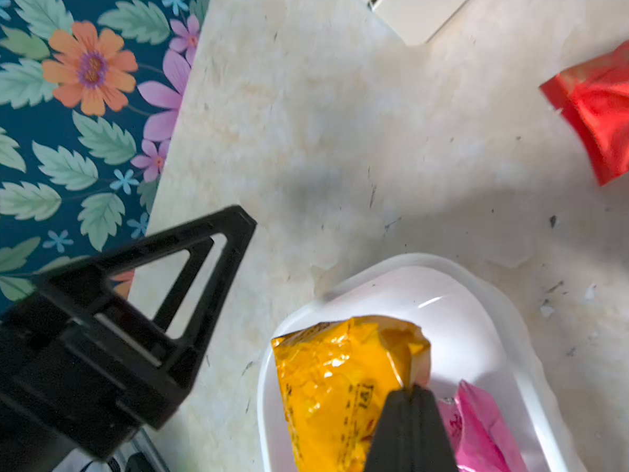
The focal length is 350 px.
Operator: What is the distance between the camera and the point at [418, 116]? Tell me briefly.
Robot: The depth of the point at [418, 116] is 9 in.
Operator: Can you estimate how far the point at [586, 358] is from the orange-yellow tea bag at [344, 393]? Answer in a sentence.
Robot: Measured in 3D, the distance from the orange-yellow tea bag at [344, 393] to the point at [586, 358] is 5 in.
